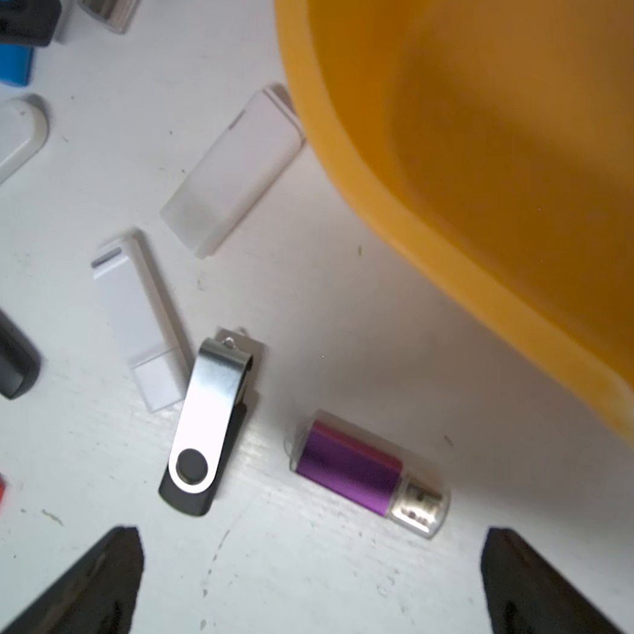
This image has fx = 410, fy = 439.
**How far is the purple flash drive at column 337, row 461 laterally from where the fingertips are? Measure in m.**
0.011 metres right.

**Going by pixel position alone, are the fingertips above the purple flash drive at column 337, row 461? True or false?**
False.

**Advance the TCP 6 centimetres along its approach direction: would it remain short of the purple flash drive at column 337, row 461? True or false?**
False.

